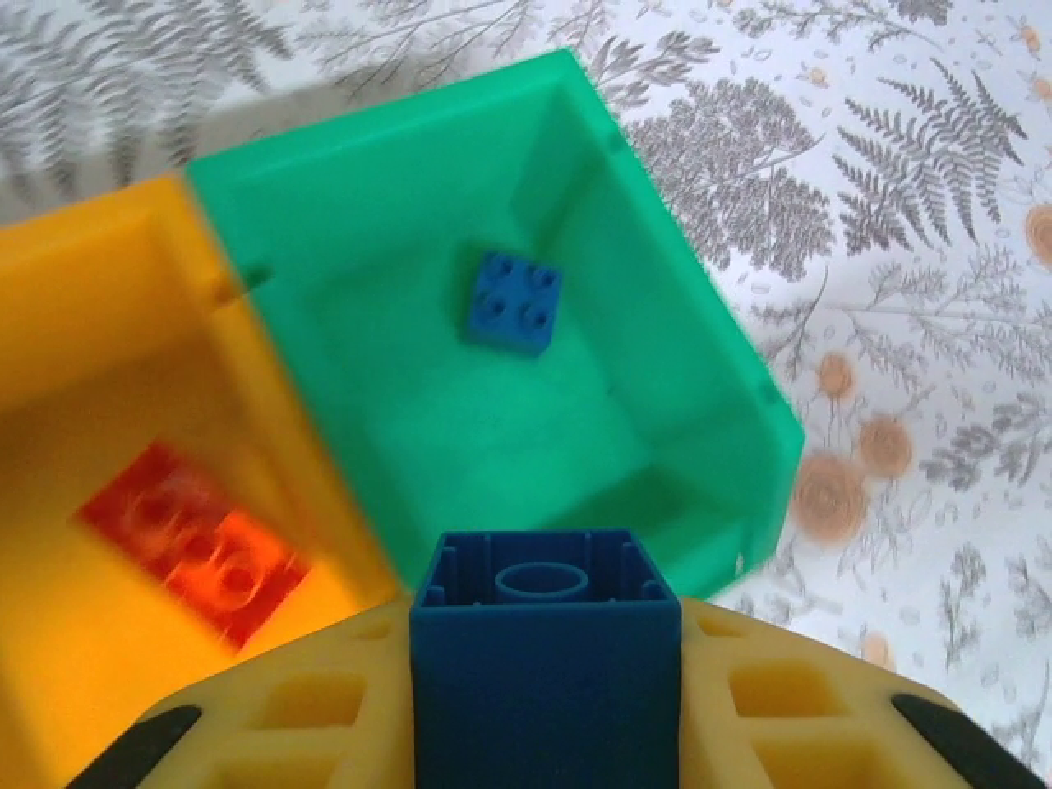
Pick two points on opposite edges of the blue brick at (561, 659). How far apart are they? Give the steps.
True size ≈ 3.0 cm
Endpoints: (411, 659), (679, 659)
Size in the image = 679 - 411 = 268 px
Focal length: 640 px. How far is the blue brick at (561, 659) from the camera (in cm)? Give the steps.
Distance = focal length × true size / size in the image = 640 × 3.0 / 268 = 7.2 cm
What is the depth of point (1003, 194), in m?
0.34
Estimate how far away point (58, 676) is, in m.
0.19
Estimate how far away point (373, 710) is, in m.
0.06
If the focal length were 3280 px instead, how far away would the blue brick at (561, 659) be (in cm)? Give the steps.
Distance = focal length × true size / size in the image = 3280 × 3.0 / 268 = 36.7 cm
